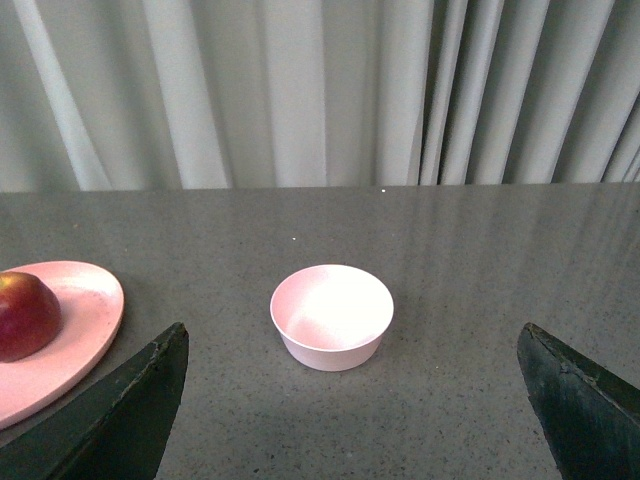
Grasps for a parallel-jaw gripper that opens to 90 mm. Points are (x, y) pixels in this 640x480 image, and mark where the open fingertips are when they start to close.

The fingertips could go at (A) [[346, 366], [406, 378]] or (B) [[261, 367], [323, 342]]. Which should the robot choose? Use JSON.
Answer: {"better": "B", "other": "finger_hits_object"}

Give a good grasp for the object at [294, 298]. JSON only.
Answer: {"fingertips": [[355, 333], [410, 343]]}

